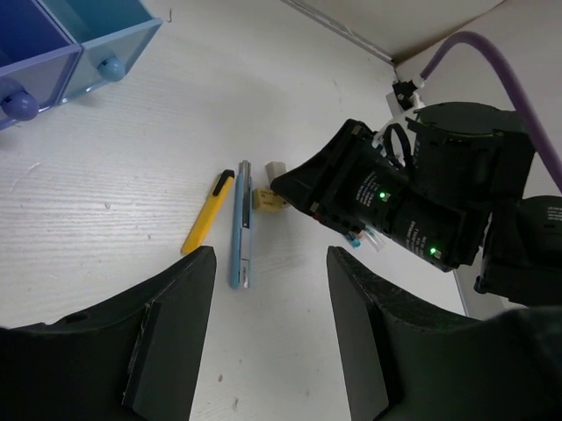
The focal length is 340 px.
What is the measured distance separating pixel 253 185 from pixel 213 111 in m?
0.09

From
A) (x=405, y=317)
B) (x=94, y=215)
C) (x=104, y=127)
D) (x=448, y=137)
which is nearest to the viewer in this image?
(x=405, y=317)

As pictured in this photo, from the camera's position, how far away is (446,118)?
22.2cm

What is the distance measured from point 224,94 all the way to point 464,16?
24.73 inches

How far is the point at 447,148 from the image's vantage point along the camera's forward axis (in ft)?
0.71

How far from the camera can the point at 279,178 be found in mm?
363

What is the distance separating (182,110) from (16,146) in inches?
5.82

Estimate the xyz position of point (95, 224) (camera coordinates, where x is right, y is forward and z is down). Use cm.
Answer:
(-14.4, 26.1, 0.7)

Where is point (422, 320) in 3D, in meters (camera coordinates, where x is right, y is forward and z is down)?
(0.028, 0.068, 0.021)

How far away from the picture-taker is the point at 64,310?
233 millimetres

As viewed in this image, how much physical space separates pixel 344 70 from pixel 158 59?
372 millimetres

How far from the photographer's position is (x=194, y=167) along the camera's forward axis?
13.26 inches

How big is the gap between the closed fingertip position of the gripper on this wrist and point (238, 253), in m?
0.19

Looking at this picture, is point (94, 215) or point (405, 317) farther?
point (94, 215)

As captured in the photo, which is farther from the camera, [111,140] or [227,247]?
[227,247]

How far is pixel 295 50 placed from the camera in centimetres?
51.8

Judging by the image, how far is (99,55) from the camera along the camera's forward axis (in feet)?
0.78

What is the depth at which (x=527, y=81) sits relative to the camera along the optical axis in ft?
2.24

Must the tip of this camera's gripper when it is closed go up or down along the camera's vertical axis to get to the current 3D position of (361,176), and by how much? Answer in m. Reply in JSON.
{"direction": "up", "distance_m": 0.050}

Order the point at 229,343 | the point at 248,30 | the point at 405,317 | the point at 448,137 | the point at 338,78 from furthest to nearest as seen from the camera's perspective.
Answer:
the point at 338,78, the point at 248,30, the point at 229,343, the point at 448,137, the point at 405,317

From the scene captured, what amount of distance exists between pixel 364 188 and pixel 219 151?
16.0 centimetres

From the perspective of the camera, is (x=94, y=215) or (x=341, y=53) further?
(x=341, y=53)

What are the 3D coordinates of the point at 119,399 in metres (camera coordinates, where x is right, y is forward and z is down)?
(-0.033, 0.069, 0.037)

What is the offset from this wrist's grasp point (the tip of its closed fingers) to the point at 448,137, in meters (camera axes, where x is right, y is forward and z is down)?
(0.109, 0.064, -0.065)

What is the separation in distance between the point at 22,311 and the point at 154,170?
0.14m

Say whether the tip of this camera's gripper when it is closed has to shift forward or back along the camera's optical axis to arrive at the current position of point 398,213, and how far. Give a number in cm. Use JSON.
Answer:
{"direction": "forward", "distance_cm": 12.6}

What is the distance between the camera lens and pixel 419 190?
249 mm
